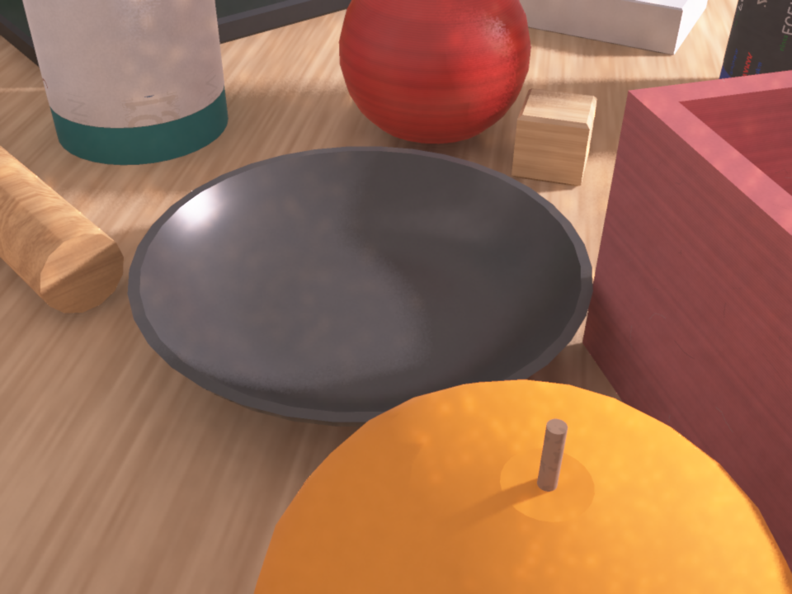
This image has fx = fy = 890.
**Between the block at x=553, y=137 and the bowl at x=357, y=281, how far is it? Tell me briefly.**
Estimated: 9.1 cm.

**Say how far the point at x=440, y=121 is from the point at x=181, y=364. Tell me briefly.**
Close to 14.2 cm.

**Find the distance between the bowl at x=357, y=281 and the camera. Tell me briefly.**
I'd estimate 26.0 cm.

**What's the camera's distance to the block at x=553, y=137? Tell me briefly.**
Approximately 30.1 cm.

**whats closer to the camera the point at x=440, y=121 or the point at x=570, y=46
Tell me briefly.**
The point at x=440, y=121 is closer to the camera.

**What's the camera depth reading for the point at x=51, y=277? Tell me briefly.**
Estimated at 24.0 cm.

